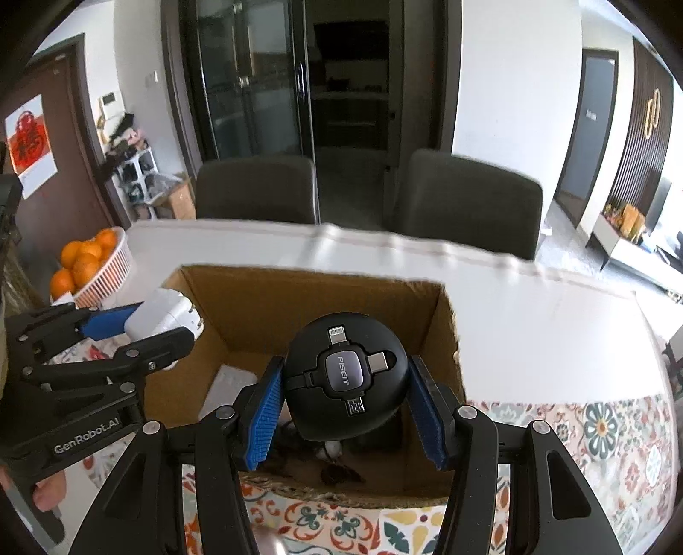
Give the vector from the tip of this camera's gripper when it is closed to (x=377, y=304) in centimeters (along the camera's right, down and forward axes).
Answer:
(2.4, -2.9, 7.2)

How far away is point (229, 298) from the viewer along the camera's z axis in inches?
8.82

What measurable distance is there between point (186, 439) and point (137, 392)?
3.5 centimetres

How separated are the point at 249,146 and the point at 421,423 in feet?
5.398

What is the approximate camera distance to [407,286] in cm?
18.5

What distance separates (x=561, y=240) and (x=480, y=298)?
230.2cm

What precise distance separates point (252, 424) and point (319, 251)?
1.313ft

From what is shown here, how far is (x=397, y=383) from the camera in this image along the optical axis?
3.84 inches

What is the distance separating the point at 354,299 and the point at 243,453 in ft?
0.500

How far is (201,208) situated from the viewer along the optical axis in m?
0.596

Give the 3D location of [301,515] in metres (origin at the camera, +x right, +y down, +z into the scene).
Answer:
(-0.043, 0.217, 0.188)

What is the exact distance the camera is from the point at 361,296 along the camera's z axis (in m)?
0.197

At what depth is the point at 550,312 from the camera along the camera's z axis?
1.125 feet

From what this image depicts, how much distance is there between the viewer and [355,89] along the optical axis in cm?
236.0

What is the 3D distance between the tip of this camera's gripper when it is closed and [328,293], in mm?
81

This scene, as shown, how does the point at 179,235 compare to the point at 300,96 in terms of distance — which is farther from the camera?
the point at 300,96

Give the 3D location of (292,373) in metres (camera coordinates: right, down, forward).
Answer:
(-0.022, 0.032, 0.102)

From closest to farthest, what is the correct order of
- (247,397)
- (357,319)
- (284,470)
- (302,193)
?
(247,397) < (357,319) < (284,470) < (302,193)

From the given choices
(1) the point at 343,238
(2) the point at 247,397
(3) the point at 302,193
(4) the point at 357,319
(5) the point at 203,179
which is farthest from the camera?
(5) the point at 203,179

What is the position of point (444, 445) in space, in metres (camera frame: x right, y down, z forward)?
(0.029, 0.043, 0.063)

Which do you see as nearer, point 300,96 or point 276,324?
point 276,324

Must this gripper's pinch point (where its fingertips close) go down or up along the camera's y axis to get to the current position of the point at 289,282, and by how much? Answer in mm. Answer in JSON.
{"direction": "up", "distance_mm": 45}

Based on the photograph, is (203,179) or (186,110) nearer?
(203,179)

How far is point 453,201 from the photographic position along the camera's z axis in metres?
0.564

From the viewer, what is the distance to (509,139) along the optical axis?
871mm

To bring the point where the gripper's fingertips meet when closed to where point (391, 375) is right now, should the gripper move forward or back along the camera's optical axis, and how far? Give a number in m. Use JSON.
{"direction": "back", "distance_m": 0.031}

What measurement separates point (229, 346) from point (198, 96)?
163.8cm
